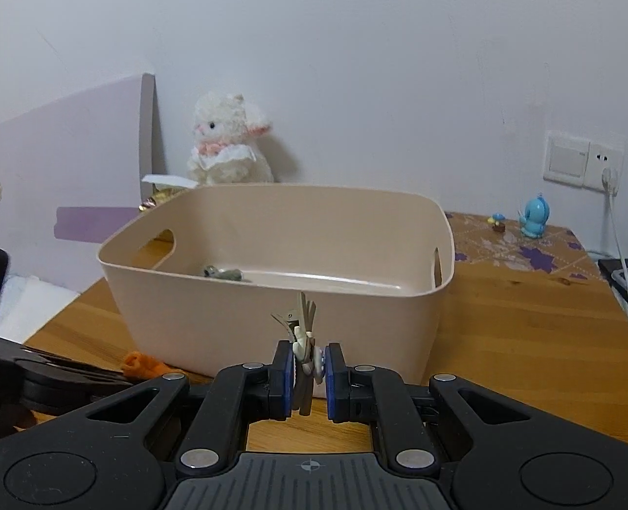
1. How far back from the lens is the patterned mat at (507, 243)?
~52.6 cm
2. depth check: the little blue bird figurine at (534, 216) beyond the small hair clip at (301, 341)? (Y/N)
Y
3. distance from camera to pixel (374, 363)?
~24.3 cm
